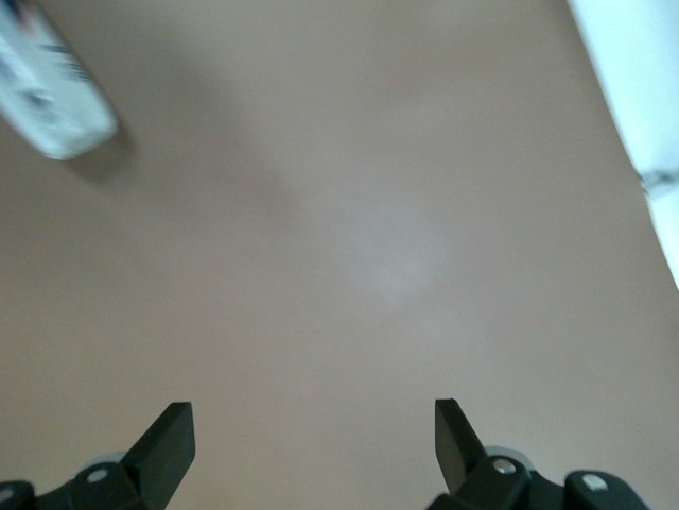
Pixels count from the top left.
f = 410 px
closer to viewer pixel <283, 468> vs pixel <342, 70> = pixel <342, 70>
pixel <84, 459> distance from lens (centimetres) = 50.6
pixel <615, 262> z distance from camera (centimetres) = 52.5
distance from camera to pixel <365, 171> (centimetres) = 46.0
pixel <31, 310> observed depth (centimetres) = 45.5
